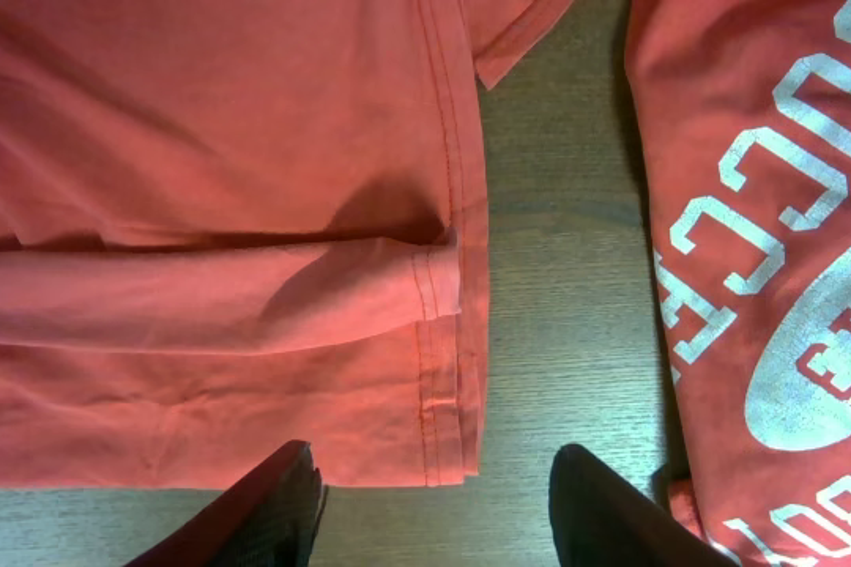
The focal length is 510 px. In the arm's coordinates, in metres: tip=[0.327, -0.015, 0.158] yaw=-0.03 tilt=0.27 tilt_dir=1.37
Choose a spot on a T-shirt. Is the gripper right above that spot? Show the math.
T-shirt: at (777, 84)
Where the gripper would land: (418, 303)
Gap right in the image ≈ 0.152 m
Gap up in the image ≈ 0.100 m
Image right, in the arm's axes = (cos(yaw), sin(yaw)) = (cos(-0.03), sin(-0.03)) = (1.000, -0.030)
Image up, in the arm's axes = (-sin(yaw), cos(yaw)) = (0.030, 1.000)
Move = gap right * image right + gap up * image up = 0.152 * (1.000, -0.030) + 0.100 * (0.030, 1.000) = (0.155, 0.095) m
Goal = tip + move = (0.327, -0.015) + (0.155, 0.095) = (0.482, 0.080) m
Length of the move = sqrt(0.155^2 + 0.095^2) = 0.182 m
Lined up (within 0.02 m)? 0.182 >= 0.02, so no
